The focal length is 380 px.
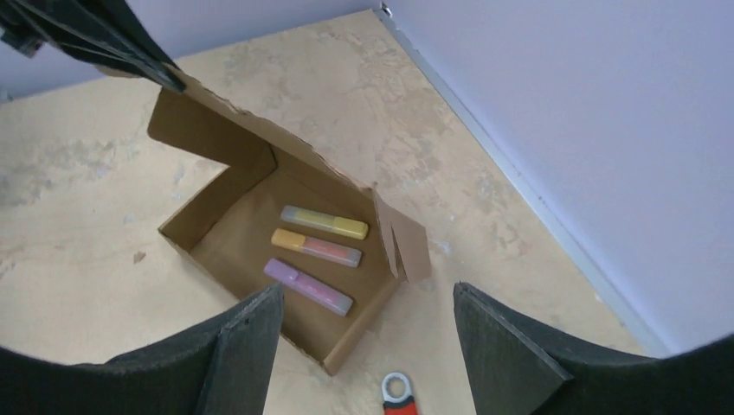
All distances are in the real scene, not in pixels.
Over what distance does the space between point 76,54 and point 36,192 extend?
1.323 ft

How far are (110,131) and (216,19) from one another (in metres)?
0.285

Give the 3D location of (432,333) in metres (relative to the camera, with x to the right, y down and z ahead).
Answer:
(0.068, 0.140, 0.436)

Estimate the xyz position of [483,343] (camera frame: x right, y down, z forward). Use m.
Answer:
(0.032, 0.038, 0.110)

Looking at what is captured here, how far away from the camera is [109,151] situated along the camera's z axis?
1.915 ft

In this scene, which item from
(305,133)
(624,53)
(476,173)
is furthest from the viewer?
(305,133)

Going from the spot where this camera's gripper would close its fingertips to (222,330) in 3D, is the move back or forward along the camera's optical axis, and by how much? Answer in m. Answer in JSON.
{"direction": "back", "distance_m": 0.058}

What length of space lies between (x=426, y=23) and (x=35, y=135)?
689mm

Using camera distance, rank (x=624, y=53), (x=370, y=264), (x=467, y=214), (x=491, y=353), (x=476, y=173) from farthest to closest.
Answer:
(x=476, y=173), (x=467, y=214), (x=370, y=264), (x=624, y=53), (x=491, y=353)

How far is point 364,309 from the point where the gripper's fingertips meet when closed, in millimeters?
270

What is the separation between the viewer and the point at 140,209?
20.76 inches

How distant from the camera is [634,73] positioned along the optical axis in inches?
14.53

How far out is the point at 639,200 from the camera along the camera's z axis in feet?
1.345

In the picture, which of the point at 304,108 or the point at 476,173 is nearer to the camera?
the point at 476,173

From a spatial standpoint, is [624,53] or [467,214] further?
[467,214]

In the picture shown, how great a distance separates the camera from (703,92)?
320 mm

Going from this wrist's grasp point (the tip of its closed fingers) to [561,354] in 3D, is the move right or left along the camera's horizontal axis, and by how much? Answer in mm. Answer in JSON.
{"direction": "right", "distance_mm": 37}

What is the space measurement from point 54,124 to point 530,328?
2.606ft

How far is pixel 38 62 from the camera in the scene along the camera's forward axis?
63.8cm

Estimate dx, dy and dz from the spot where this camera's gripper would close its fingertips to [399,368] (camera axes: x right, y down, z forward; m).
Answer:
(0.030, 0.147, 0.268)

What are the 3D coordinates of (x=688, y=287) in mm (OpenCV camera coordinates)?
(332, 79, 391)

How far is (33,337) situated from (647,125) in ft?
2.348

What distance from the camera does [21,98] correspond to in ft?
2.135

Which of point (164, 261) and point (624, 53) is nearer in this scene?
point (624, 53)

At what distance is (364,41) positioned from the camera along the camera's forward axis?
0.730 m

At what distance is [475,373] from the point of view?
0.388ft

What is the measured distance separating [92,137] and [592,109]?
0.727m
